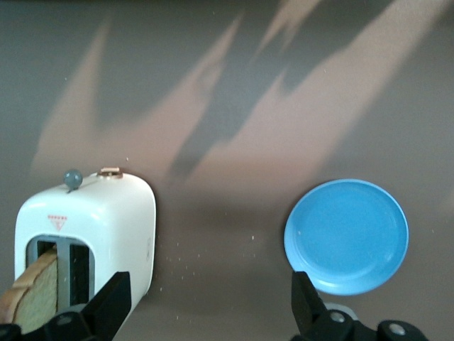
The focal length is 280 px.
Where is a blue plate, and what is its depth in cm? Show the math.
Pixel: (345, 236)
Endpoints: (284, 236), (408, 236)
Apparent span = 408 - 284 = 124 px
Real span ≈ 19.9 cm
Distance = focal length · real span / apparent span = 280 · 19.9 / 124 = 44.9 cm
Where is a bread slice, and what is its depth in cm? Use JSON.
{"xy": [29, 303], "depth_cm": 29.6}
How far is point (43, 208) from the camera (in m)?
0.325
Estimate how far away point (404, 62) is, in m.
0.426
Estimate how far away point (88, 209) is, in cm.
32.7
